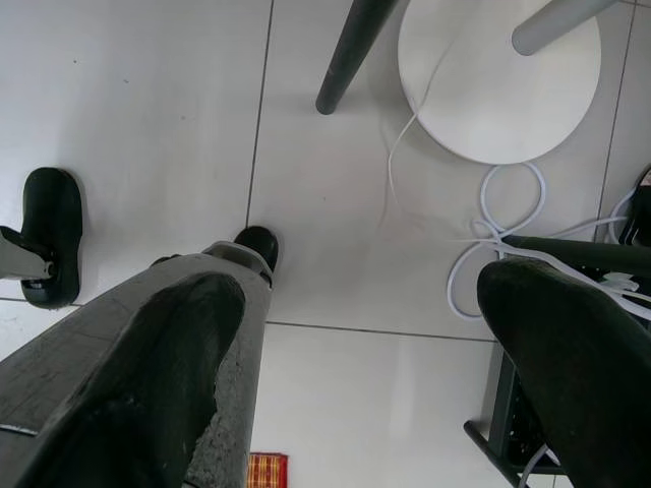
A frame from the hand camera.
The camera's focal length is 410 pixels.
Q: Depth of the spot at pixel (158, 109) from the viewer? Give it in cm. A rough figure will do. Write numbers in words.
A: Fifty-seven centimetres.
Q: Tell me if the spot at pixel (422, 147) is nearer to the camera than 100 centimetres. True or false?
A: True.
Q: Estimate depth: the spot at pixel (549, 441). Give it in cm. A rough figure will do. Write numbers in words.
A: Eight centimetres.
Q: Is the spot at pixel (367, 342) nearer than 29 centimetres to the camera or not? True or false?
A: False.
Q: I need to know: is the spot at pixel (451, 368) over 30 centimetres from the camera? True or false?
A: True.
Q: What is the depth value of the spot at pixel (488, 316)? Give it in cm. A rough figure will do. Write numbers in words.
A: Ten centimetres.
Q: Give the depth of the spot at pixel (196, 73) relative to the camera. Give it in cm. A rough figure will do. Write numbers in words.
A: Fifty-seven centimetres.
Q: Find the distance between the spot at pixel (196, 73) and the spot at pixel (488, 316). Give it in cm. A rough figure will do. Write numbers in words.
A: Fifty-seven centimetres.
